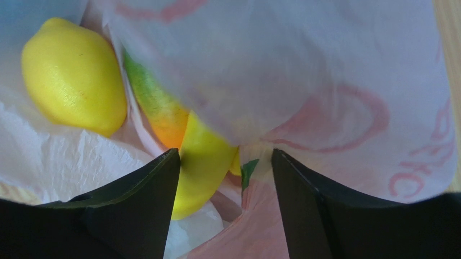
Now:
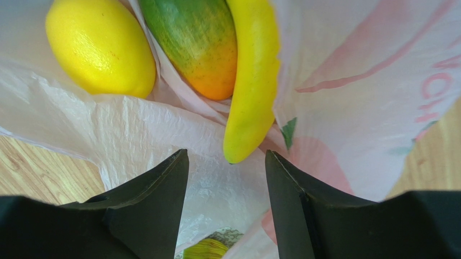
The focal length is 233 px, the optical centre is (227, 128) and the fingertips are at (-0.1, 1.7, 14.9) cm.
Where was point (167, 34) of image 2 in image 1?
[140, 79]
